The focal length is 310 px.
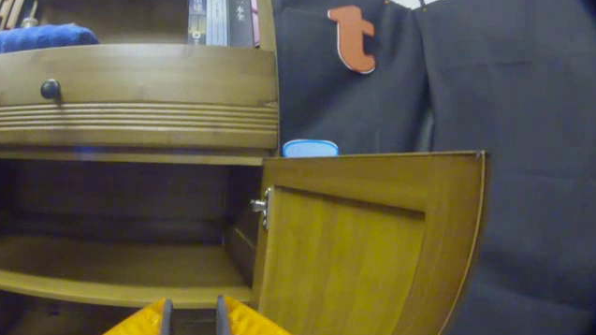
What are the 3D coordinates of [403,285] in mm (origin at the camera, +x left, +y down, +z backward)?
(-65, 72, -153)

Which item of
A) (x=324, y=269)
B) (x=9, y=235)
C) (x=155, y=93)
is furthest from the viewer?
(x=9, y=235)

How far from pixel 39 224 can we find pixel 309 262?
64.3cm

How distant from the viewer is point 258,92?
1.141 ft

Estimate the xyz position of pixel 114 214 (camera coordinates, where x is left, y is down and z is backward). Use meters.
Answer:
(0.405, 0.123, -0.574)

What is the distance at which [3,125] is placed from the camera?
22.5 centimetres

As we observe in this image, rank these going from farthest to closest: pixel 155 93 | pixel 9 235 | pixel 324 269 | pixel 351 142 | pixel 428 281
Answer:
pixel 351 142, pixel 9 235, pixel 155 93, pixel 324 269, pixel 428 281

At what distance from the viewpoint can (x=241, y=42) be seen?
0.448 metres

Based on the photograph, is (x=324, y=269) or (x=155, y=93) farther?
(x=155, y=93)

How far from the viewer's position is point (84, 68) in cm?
27.2

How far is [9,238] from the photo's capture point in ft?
1.299

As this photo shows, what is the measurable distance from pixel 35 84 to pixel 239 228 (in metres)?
0.409

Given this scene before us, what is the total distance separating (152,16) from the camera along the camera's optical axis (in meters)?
0.672

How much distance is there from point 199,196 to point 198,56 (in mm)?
414

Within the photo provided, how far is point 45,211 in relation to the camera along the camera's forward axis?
50.6 centimetres

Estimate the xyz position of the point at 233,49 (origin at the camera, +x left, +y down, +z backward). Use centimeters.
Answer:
(7.1, -16.8, -34.5)

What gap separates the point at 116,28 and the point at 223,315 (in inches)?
33.71

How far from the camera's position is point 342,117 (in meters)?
0.901

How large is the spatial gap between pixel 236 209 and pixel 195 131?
26.5 centimetres

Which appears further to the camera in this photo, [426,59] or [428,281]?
[426,59]

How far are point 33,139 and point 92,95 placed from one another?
0.095m

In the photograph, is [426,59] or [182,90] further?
[426,59]

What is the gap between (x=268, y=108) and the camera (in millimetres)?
349
